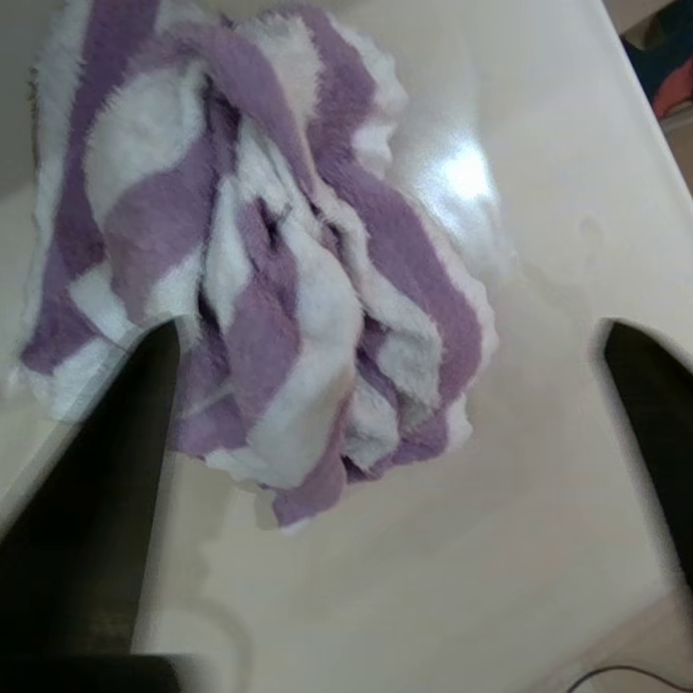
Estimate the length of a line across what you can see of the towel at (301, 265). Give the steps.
Actual size ≈ 17.6 cm
Opposite edges: (42, 252), (473, 275)
Size in the image = √((473 - 42)² + (275 - 252)²) = 432 px
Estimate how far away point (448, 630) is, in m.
0.318
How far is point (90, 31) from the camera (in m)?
0.253
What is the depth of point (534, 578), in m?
0.322
